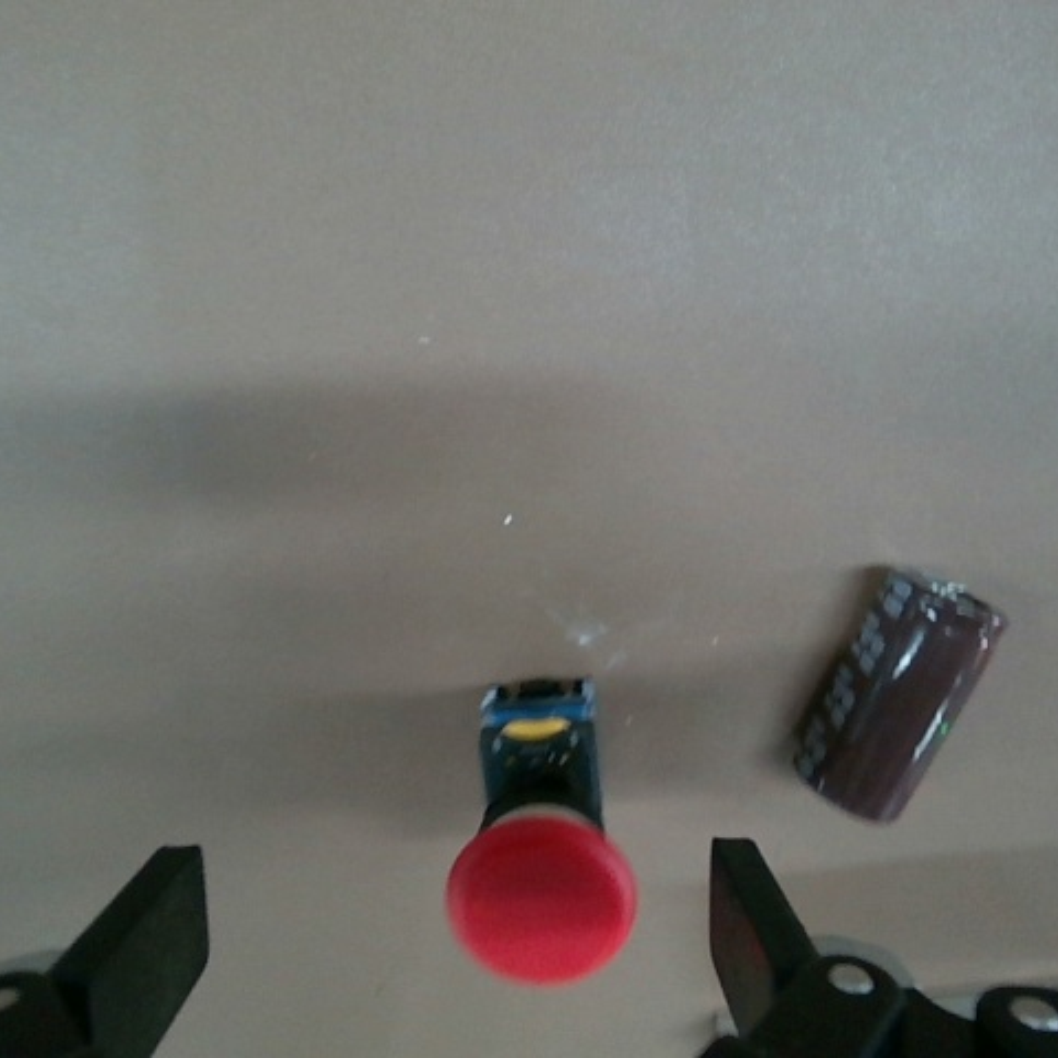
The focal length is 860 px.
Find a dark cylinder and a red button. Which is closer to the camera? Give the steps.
Dark cylinder: pixel (900, 695), depth: about 21.0 cm
Red button: pixel (543, 900), depth: about 17.0 cm
Comparison: 17.0 < 21.0
Closer to the camera: red button
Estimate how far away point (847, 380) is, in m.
0.213
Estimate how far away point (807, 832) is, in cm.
24.6
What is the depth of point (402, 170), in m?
0.203
